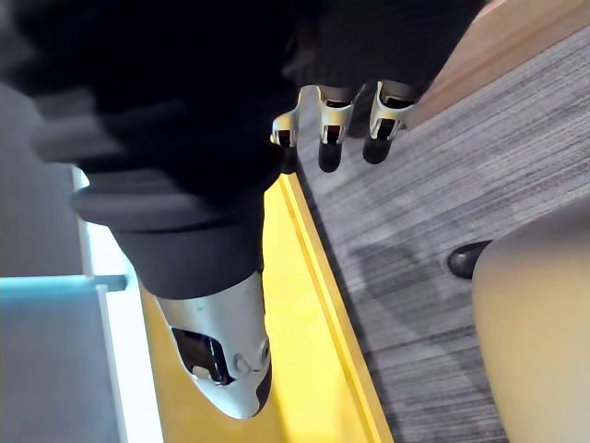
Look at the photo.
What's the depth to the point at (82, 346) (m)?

approximately 0.797 m

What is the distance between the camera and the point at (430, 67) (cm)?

approximately 8.9 cm

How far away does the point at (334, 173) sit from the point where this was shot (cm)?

approximately 70.7 cm

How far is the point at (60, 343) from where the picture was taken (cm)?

approximately 75.7 cm

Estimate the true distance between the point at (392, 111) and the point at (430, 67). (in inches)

approximately 1.6 in

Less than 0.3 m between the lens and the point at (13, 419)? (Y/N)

N

